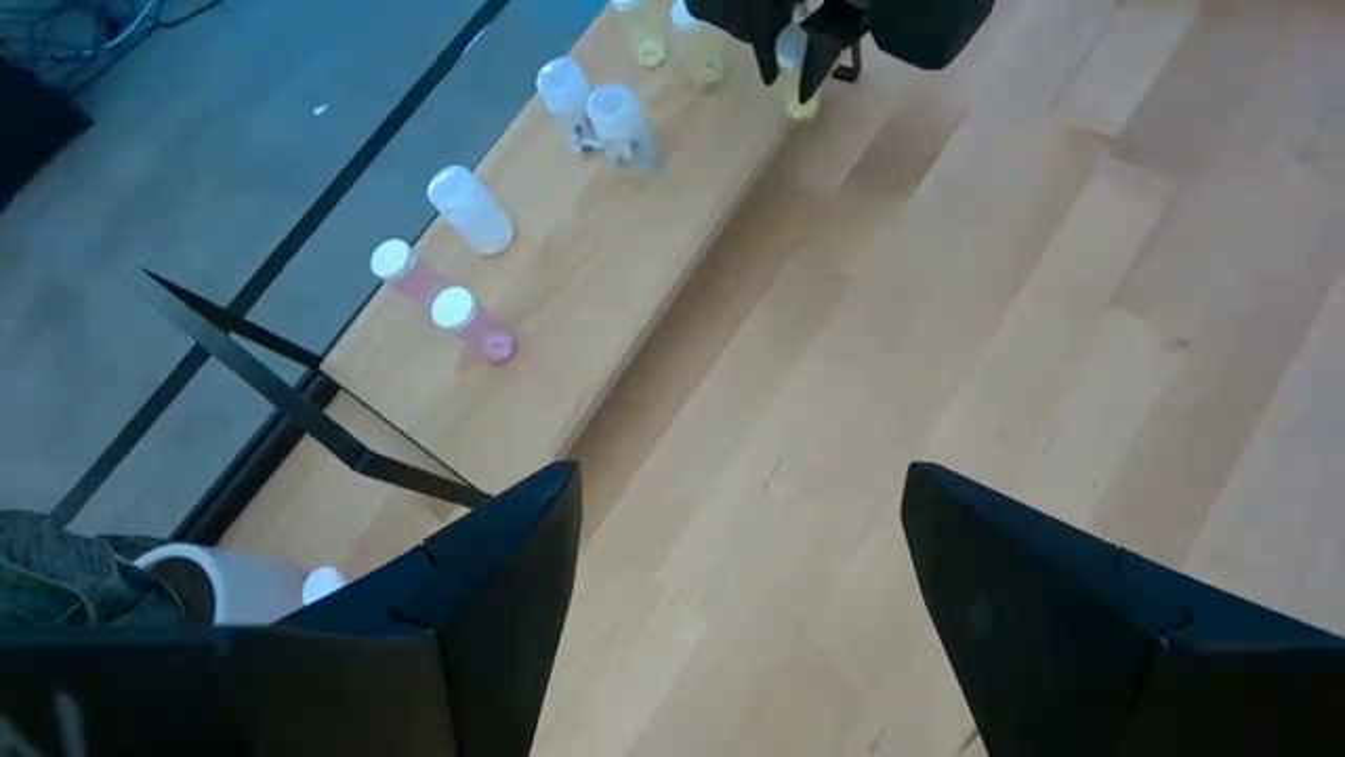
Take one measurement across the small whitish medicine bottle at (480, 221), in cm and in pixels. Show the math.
Physical size ≈ 6.6 cm
Edge pixels: (437, 173), (505, 248)
Size in the image = √((505 − 437)² + (248 − 173)²) = 101 px
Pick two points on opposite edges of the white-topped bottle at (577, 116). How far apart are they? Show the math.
Physical size ≈ 6.8 cm
Edge pixels: (550, 61), (596, 153)
Size in the image = √((596 − 550)² + (153 − 61)²) = 103 px
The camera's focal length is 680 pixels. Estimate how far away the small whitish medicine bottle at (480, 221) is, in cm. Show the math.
Distance = focal length × physical size ÷ size in the image = 680 × 6.6 ÷ 101 = 44.4 cm
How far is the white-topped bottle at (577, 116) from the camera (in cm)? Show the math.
Distance = focal length × physical size ÷ size in the image = 680 × 6.8 ÷ 103 = 44.9 cm
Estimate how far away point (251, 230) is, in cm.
188.9
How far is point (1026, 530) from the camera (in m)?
0.08
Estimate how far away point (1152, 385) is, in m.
0.39
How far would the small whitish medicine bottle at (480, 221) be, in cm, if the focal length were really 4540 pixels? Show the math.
Distance = focal length × physical size ÷ size in the image = 4540 × 6.6 ÷ 101 = 296.7 cm
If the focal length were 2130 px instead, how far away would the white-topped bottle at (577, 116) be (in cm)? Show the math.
Distance = focal length × physical size ÷ size in the image = 2130 × 6.8 ÷ 103 = 140.6 cm
